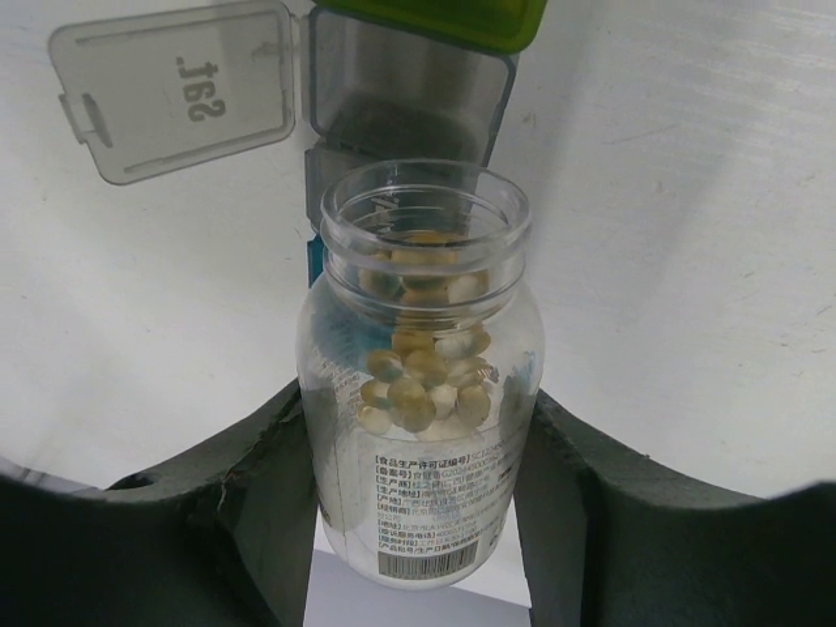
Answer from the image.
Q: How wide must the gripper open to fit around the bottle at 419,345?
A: around 4.8 centimeters
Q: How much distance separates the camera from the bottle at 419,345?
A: around 9.0 centimeters
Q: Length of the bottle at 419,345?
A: around 9.6 centimeters
